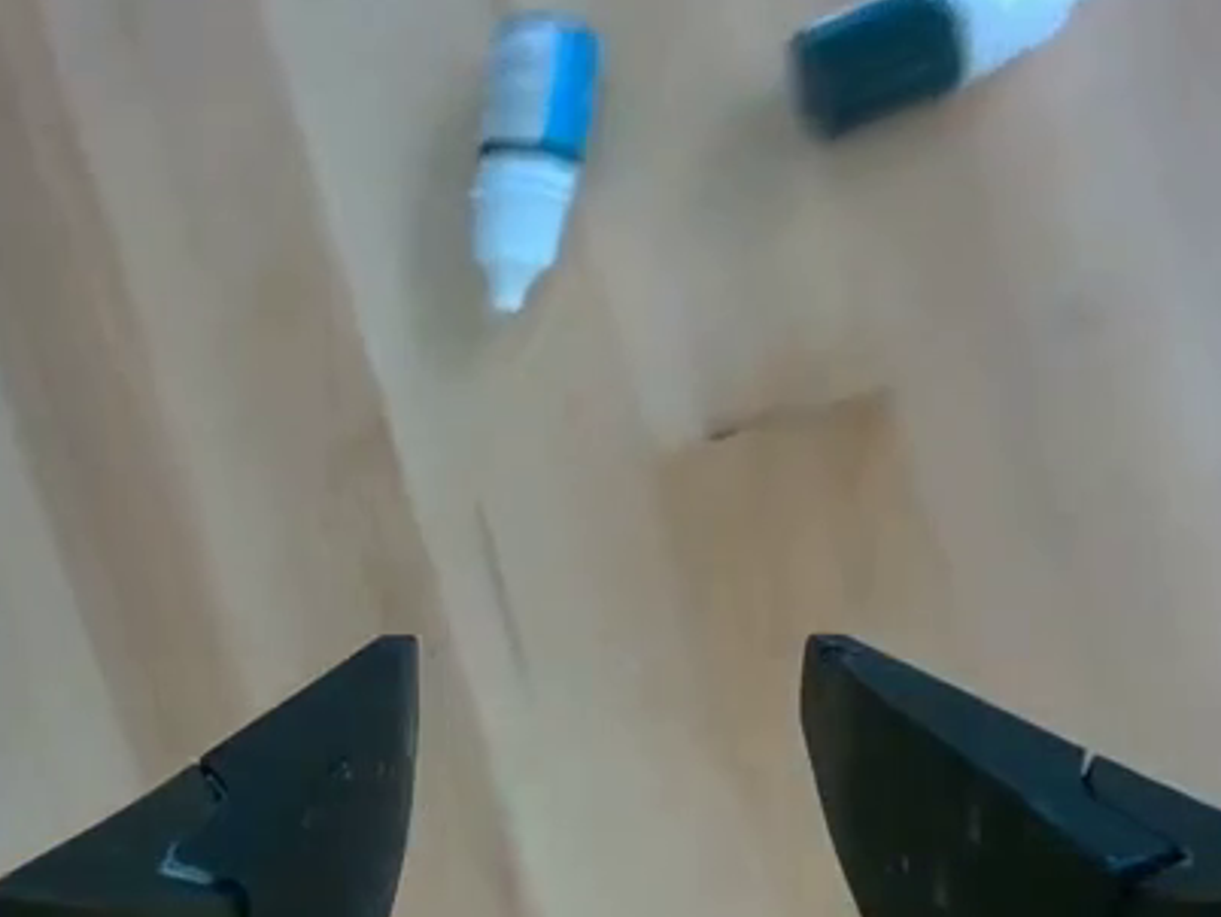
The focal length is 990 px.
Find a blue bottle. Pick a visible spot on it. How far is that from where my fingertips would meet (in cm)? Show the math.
Where the fingertips would meet: pixel (638, 693), depth ~ 10.9 cm
Blue bottle: pixel (536, 104), depth ~ 16.3 cm
Ahead = object depth - fingertip depth = 16.3 - 10.9 = 5.4 cm
Right of the fingertips ~ -1.2 cm
Down from the fingertips ~ -8.8 cm
Straight-line distance = sqrt(ahead**2 + right**2 + down**2) = sqrt(5.4**2 + (-1.2)**2 + (-8.8)**2) = 10.4 cm
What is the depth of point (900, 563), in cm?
17.2
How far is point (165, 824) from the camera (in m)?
0.065
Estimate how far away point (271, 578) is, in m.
0.192
